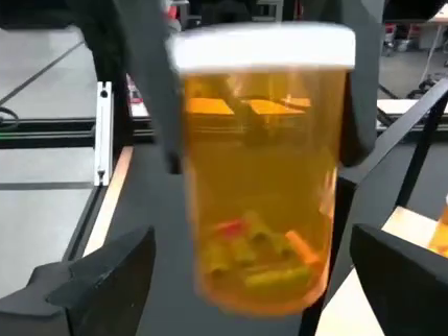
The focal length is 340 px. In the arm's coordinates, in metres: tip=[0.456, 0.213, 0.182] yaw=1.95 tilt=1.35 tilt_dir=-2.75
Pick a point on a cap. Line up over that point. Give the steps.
Cap: pixel (262, 49)
Going straight down, the gripper lands at: (253, 236)
Error right in the image ≈ 0.000 m
Error up in the image ≈ -0.008 m (measured parallel to the ground, though from here the point appears above the landing spot)
Image right, in the arm's axes = (cos(yaw), sin(yaw)) = (cos(1.95), sin(1.95)) = (-0.370, 0.929)
Image up, in the arm's axes = (-sin(yaw), cos(yaw)) = (-0.929, -0.370)
Move = error right × image right + error up × image up = 0.000 × (-0.370, 0.929) + (-0.008) × (-0.929, -0.370) = (0.007, 0.003) m
Goal = tip + move = (0.456, 0.213) + (0.007, 0.003) = (0.463, 0.216) m
Distance to move = √(0.007² + 0.003²) = 0.008 m
Lined up before the move (within 0.02 m)? 0.008 < 0.02, so yes
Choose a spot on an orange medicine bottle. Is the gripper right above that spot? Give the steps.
Orange medicine bottle: pixel (265, 188)
Going straight down, the gripper lands at: (253, 236)
Error right in the image ≈ 0.002 m
Error up in the image ≈ -0.013 m (measured parallel to the ground, though from here the point appears above the landing spot)
Image right, in the arm's axes = (cos(yaw), sin(yaw)) = (cos(1.95), sin(1.95)) = (-0.370, 0.929)
Image up, in the arm's axes = (-sin(yaw), cos(yaw)) = (-0.929, -0.370)
Move = error right × image right + error up × image up = 0.002 × (-0.370, 0.929) + (-0.013) × (-0.929, -0.370) = (0.011, 0.007) m
Goal = tip + move = (0.456, 0.213) + (0.011, 0.007) = (0.467, 0.220) m
Distance to move = √(0.011² + 0.007²) = 0.013 m
Lined up (within 0.02 m)? 0.013 < 0.02, so yes
